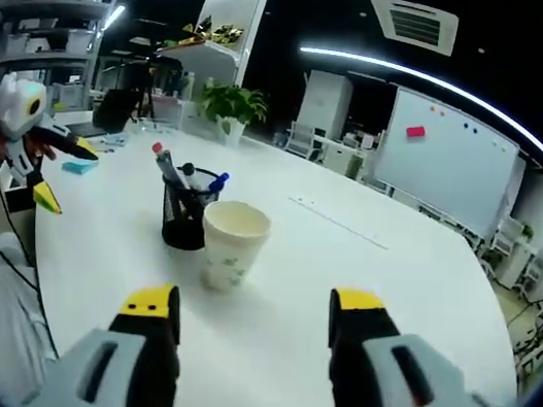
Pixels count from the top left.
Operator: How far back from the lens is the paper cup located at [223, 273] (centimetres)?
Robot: Around 22.5 cm.
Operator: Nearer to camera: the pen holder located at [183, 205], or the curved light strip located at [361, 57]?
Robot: The pen holder.
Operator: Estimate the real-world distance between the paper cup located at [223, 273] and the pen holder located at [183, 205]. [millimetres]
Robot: Around 101 mm.
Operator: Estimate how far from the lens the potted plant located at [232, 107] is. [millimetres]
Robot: Around 964 mm.
